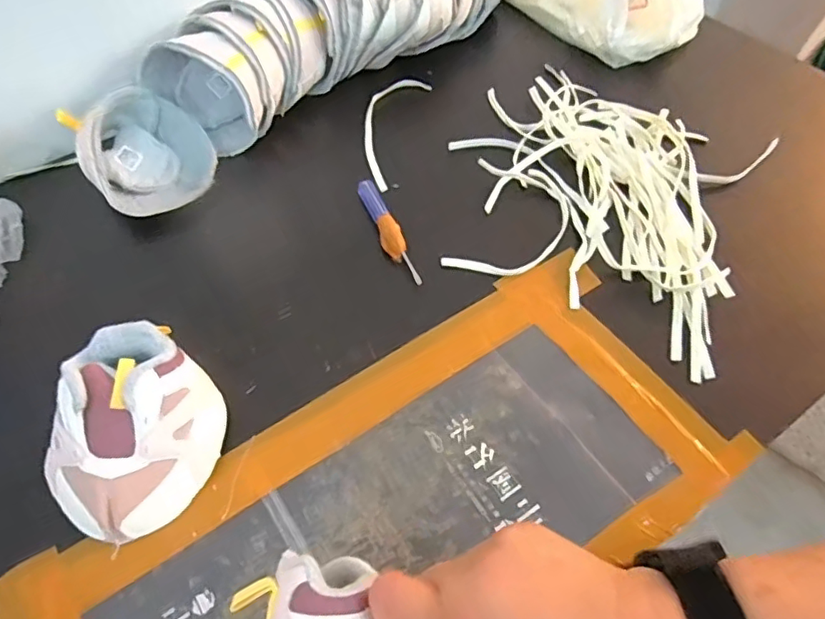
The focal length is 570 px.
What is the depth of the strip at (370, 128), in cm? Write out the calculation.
Endpoints: (427, 83), (380, 192)
Physical span ≈ 11.9 cm
Span in the image = √((427 - 380)² + (192 - 83)²) = 119 px
Distance from the camera = focal length · physical span / span in the image = 570 · 11.9 / 119 = 57.0 cm
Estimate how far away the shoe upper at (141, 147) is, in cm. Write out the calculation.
Endpoints: (115, 91), (172, 211)
Physical span ≈ 12.4 cm
Span in the image = √((172 - 115)² + (211 - 91)²) = 133 px
Distance from the camera = focal length · physical span / span in the image = 570 · 12.4 / 133 = 53.1 cm
